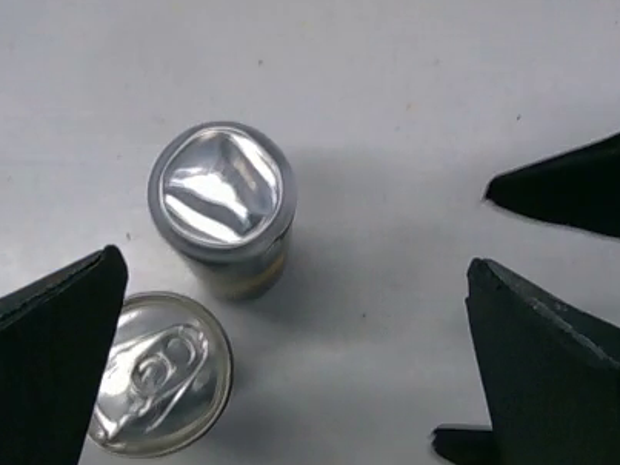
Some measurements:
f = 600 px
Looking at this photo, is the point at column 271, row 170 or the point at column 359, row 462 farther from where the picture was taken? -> The point at column 359, row 462
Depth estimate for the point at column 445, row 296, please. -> 380 millimeters
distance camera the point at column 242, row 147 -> 229 millimeters
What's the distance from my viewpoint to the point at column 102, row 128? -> 378 millimeters
